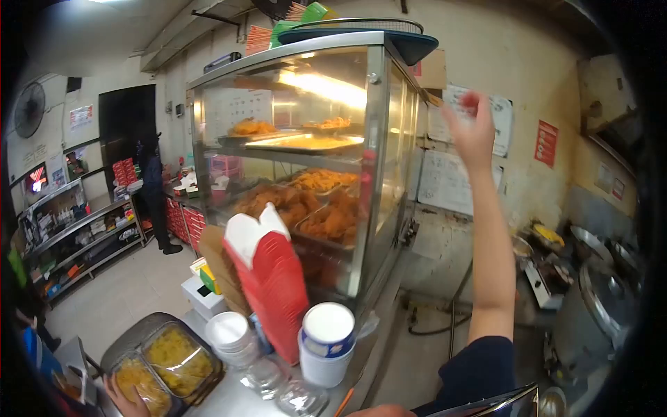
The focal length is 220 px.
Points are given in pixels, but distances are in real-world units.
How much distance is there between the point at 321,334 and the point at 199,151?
63.0 centimetres

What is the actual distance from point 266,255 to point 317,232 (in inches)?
8.29

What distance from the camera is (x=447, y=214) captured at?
1.36 metres

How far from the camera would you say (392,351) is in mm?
1243

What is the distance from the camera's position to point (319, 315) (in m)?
0.41

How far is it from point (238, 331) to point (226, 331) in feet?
0.15

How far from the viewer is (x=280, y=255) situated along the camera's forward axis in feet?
1.17

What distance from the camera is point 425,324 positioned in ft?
4.63

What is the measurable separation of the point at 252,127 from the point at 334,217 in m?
0.37

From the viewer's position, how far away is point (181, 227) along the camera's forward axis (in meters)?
1.98

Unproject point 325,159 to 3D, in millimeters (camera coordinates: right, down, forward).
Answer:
(0, -98, 406)

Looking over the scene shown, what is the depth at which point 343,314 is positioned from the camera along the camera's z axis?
0.41m

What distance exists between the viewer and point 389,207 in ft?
2.04

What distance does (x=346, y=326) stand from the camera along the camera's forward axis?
394 millimetres

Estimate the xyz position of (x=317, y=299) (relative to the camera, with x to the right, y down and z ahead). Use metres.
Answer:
(-0.023, 0.262, 0.596)

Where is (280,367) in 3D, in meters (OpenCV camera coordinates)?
(-0.135, 0.467, 0.502)

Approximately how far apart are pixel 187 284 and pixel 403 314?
1.55 metres
